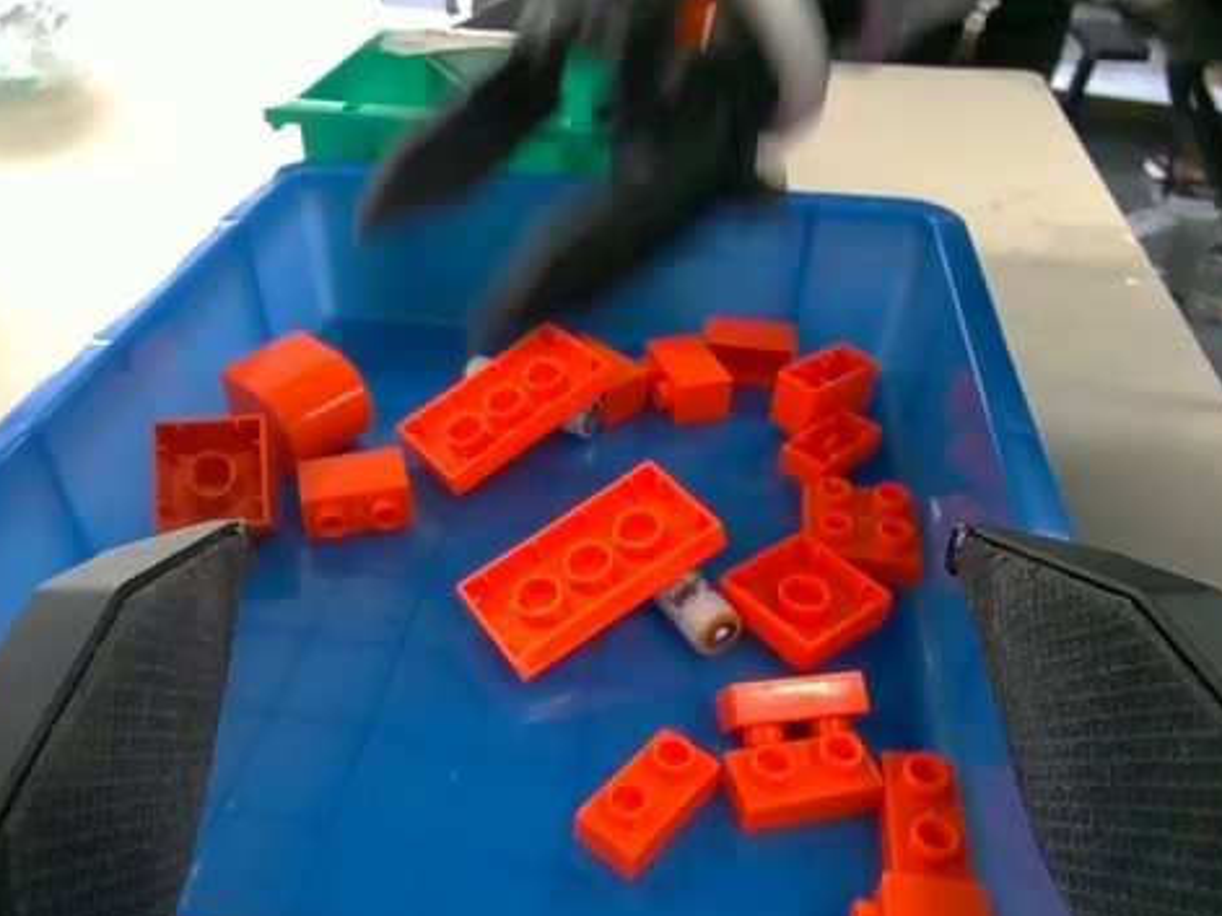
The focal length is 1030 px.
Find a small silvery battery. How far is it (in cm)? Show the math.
Position in the image: (699, 608)
Endpoints: (673, 584), (728, 646)
Span in pixels = sqrt((728 - 673)**2 + (646 - 584)**2) = 83 px
Physical span ~ 2.0 cm
Depth = focal length * physical span / span in pixels = 1030 * 2.0 / 83 = 24.8 cm
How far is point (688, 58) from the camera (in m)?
0.237
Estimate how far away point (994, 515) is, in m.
0.224
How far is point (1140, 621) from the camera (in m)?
0.073
